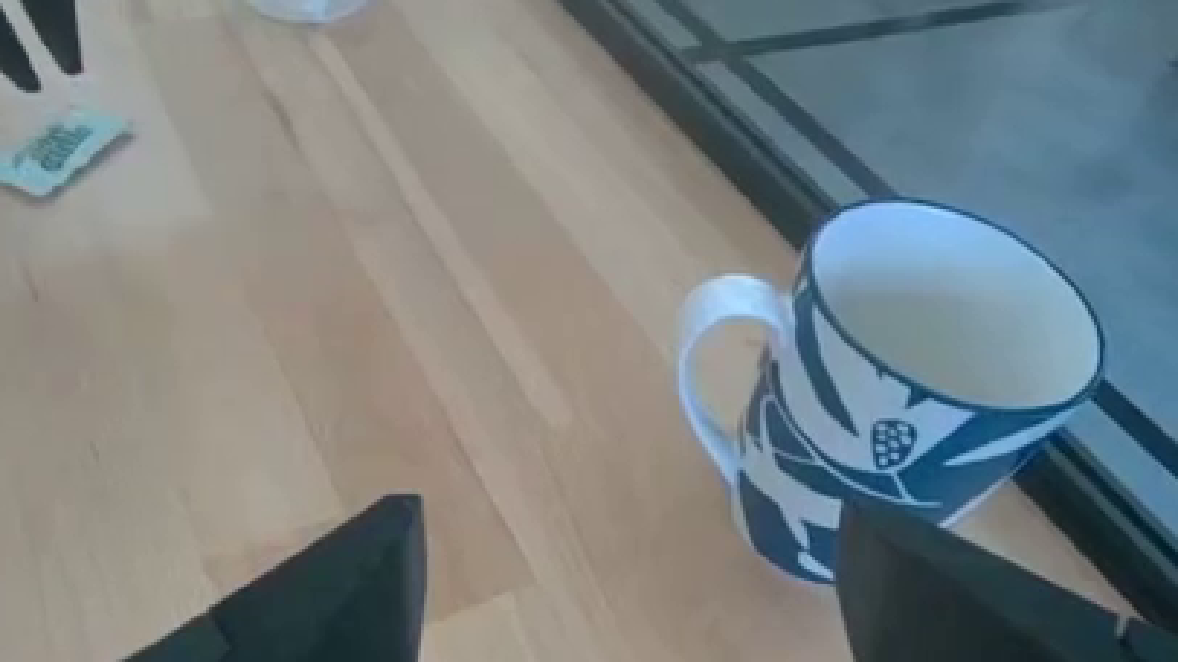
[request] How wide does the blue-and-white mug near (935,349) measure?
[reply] It's about 0.118 metres across.
